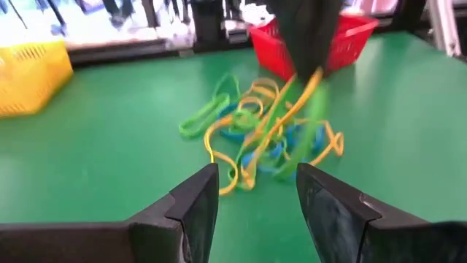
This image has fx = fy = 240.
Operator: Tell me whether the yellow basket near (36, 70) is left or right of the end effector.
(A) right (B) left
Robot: B
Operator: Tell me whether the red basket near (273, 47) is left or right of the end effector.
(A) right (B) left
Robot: A
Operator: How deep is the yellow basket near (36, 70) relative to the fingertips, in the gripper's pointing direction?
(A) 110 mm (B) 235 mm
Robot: B
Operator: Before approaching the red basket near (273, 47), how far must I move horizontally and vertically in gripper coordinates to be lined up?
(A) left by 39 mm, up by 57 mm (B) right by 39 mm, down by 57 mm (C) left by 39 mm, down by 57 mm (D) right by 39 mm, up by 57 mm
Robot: D
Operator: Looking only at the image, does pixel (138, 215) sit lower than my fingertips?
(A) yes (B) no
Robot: A
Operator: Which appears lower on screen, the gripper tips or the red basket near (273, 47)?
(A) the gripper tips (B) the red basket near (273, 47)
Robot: A
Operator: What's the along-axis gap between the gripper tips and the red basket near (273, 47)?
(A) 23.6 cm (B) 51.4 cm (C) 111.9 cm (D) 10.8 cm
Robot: A
